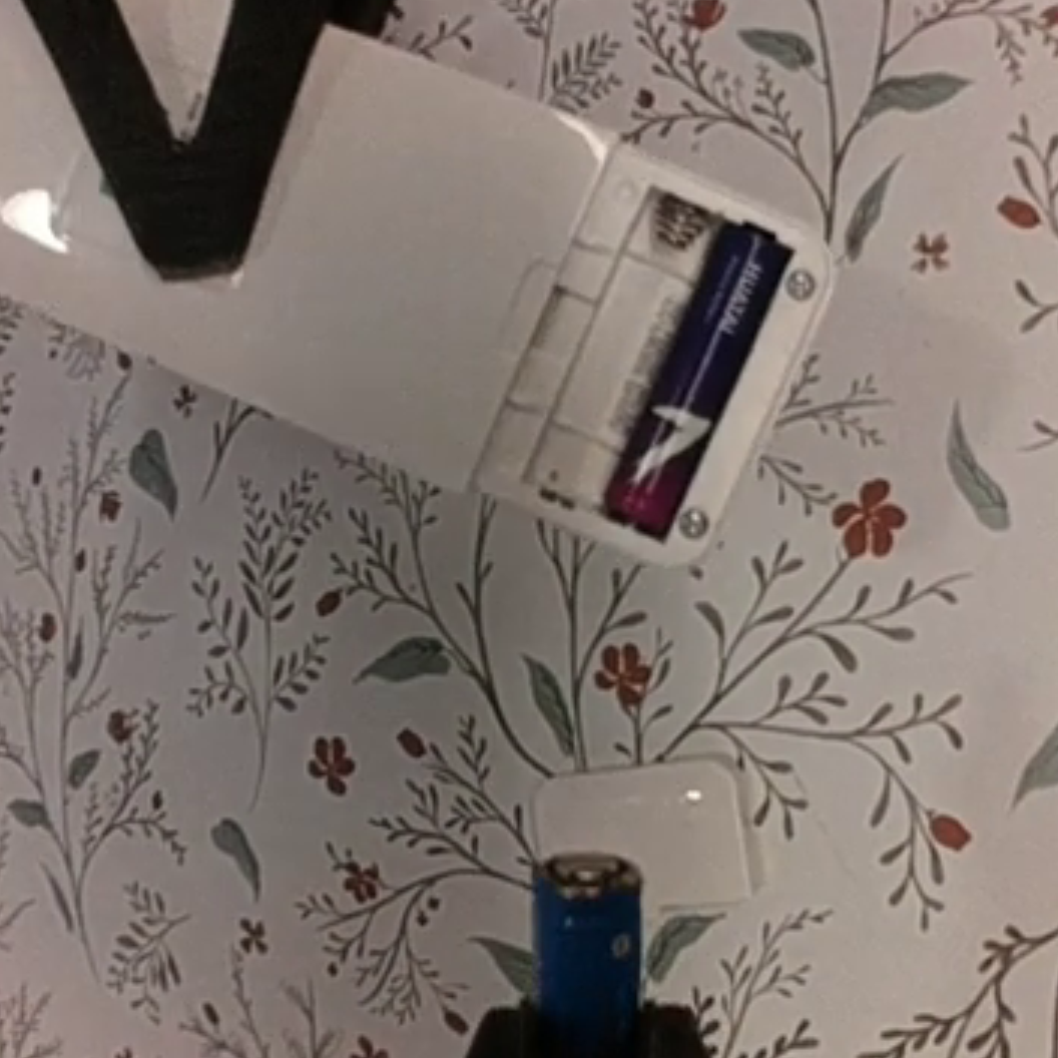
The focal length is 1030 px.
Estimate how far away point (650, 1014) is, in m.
0.088
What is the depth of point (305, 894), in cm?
29.3
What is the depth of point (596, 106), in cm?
28.1
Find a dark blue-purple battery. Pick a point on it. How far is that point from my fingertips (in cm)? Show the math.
Where the fingertips would meet: at (586, 1055), depth ~ 9.3 cm
Dark blue-purple battery: at (749, 262), depth ~ 13.3 cm
Forward = object depth - fingertip depth = 13.3 - 9.3 = 4.0 cm
Right of the fingertips ~ 2.2 cm
Down from the fingertips ~ -8.8 cm
Straight-line distance = sqrt(forward**2 + right**2 + down**2) = sqrt(4.0**2 + 2.2**2 + (-8.8)**2) = 9.9 cm
